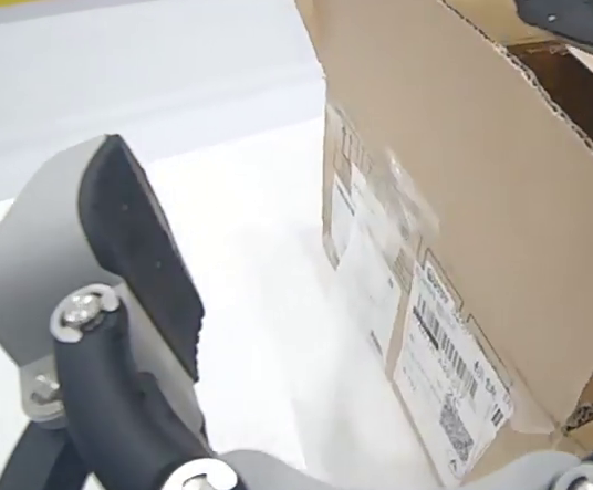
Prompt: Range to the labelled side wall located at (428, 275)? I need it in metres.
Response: 0.248 metres

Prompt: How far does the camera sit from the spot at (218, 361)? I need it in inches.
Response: 15.2 inches

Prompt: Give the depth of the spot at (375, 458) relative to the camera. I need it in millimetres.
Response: 341 millimetres

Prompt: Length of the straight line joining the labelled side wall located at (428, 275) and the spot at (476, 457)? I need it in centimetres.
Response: 9.1 centimetres

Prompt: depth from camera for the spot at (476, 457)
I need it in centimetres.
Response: 25.9 centimetres

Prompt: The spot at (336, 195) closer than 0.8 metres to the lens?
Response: Yep

